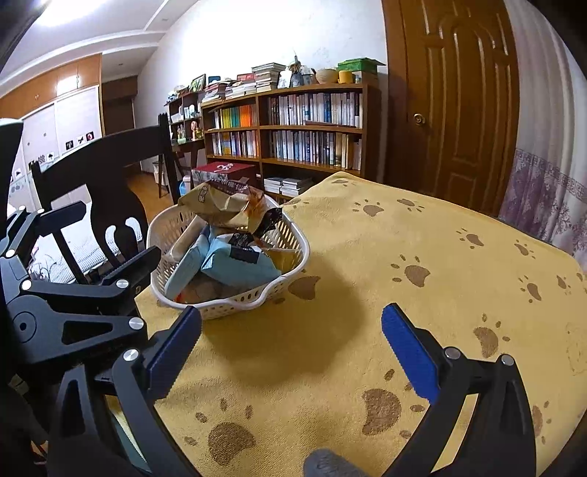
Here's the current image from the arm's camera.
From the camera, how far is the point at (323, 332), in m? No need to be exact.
0.22 m.
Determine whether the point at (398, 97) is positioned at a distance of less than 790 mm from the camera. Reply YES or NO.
NO.
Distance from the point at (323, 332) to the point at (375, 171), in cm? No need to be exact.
133 cm.
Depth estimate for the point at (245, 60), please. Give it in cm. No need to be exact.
154 cm.
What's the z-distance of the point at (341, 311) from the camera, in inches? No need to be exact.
10 in.
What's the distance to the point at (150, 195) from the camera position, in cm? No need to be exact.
295 cm.
